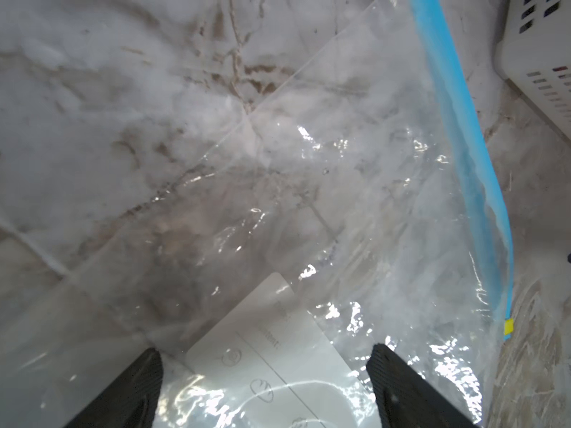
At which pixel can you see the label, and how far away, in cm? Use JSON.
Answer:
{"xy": [271, 356], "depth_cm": 12.2}

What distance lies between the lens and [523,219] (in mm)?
252

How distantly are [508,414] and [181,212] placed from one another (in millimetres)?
360

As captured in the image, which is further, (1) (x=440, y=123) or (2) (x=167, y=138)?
(1) (x=440, y=123)

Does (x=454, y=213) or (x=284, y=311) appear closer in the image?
(x=284, y=311)

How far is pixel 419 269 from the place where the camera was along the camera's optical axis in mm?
178

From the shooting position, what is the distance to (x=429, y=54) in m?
0.18

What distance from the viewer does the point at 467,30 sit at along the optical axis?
201 mm

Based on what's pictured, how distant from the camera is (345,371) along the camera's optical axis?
0.15 meters

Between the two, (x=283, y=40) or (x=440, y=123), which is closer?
(x=283, y=40)

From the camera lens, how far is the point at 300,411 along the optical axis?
13.0 centimetres

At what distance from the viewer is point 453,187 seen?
196 millimetres

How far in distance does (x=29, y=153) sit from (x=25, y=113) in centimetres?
1.2

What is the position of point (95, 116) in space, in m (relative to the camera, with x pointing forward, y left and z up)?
(0.085, 0.071, 0.034)

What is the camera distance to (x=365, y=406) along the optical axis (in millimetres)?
151

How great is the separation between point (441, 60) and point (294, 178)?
0.14m

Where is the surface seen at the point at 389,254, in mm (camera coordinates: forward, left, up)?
(163, -67, -26)

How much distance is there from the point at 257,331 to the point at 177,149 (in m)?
0.09
